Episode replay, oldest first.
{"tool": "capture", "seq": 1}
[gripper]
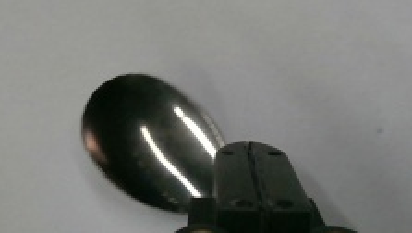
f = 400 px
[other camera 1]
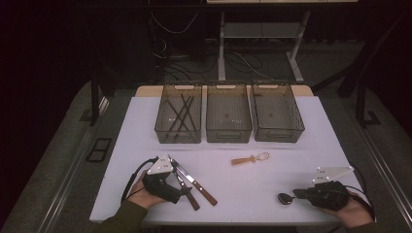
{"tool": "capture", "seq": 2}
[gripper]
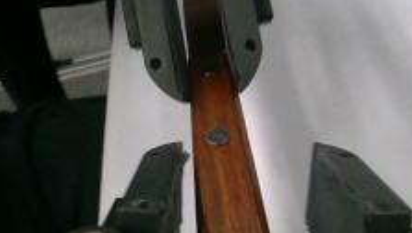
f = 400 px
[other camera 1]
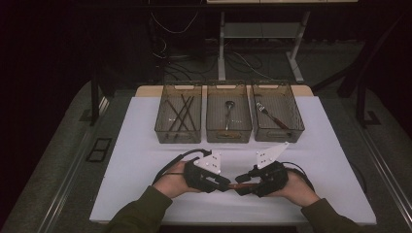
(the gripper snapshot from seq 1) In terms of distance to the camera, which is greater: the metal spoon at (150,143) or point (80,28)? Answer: Point (80,28)
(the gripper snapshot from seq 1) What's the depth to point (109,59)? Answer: About 15.2 cm
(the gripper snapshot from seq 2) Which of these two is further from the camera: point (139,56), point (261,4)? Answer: Point (139,56)
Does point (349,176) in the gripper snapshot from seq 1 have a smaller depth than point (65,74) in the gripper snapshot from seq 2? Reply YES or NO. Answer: YES
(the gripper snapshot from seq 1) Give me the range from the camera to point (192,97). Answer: About 14.1 cm
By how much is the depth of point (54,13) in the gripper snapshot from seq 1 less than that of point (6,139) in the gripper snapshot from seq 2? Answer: 16.1 cm
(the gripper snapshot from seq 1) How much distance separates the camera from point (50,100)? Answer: About 14.7 cm
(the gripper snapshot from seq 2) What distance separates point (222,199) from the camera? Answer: About 8.5 cm
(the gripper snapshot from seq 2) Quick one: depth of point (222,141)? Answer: About 9.7 cm
